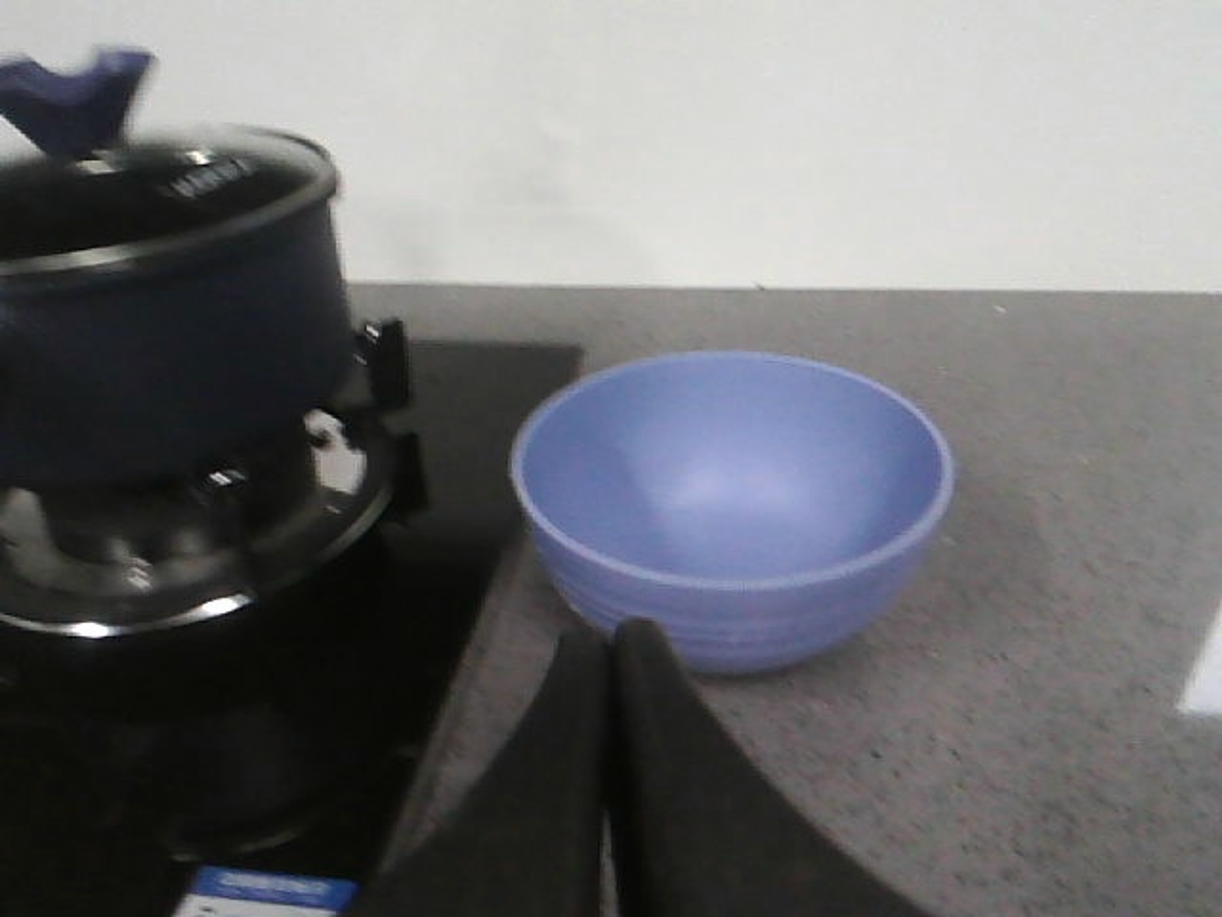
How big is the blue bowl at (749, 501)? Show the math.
Real size ≈ 12.9 cm
Opposite edges: (526, 511), (944, 511)
Apparent size = 944 - 526 = 418 px
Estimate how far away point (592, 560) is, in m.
0.274
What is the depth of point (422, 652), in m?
0.338
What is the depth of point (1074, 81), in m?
0.544
